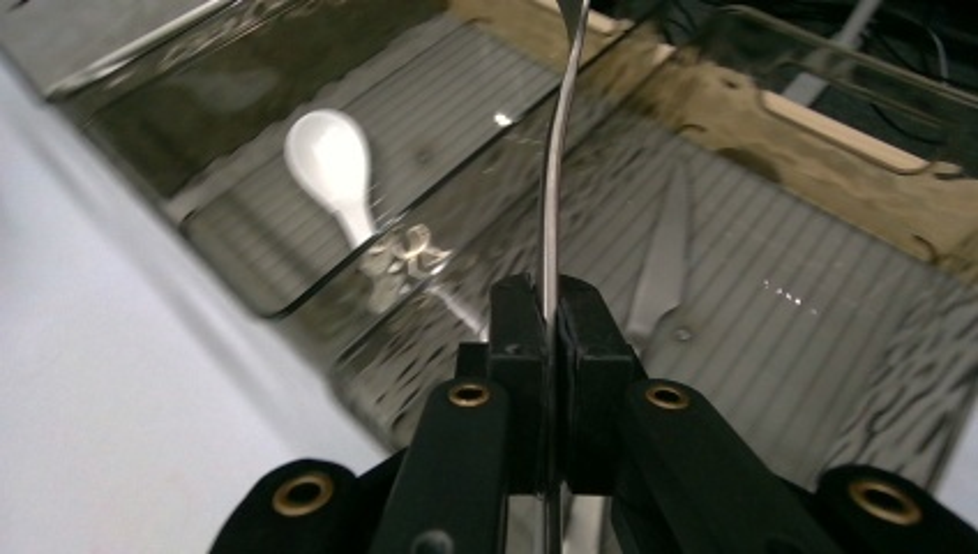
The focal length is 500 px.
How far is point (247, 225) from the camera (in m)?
0.29
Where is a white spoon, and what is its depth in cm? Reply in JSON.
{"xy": [328, 148], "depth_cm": 29.2}
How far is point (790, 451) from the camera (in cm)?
21.5
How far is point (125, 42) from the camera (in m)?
0.36
